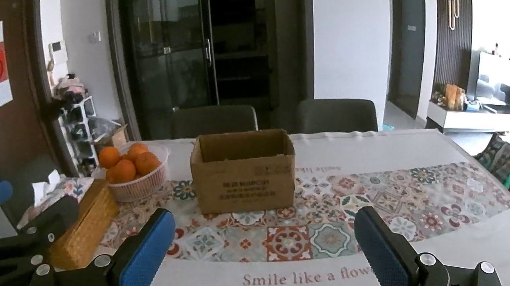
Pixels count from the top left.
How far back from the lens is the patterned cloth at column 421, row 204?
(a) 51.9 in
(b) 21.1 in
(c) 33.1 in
(b)

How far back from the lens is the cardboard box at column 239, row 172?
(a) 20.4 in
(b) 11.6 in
(a)

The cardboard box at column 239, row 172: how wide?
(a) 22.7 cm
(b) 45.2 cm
(a)

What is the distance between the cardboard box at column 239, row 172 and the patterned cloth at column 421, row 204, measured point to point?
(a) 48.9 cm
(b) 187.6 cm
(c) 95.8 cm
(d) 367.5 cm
(a)

